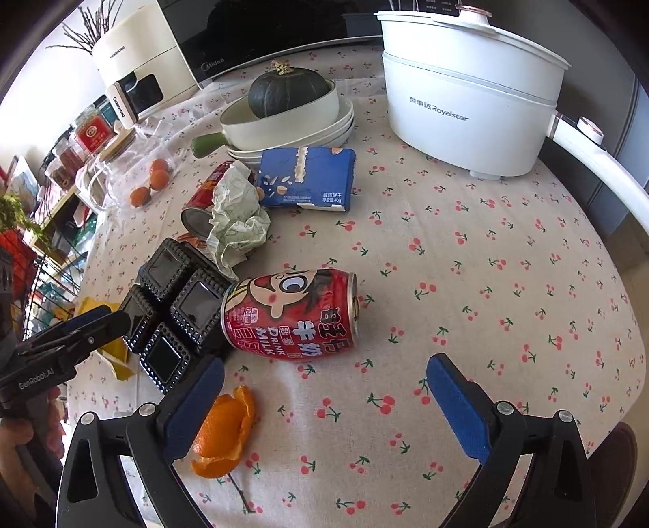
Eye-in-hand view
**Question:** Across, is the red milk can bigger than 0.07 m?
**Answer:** No

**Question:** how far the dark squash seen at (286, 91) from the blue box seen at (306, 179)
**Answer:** 0.12 m

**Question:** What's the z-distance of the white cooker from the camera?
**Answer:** 0.14 m

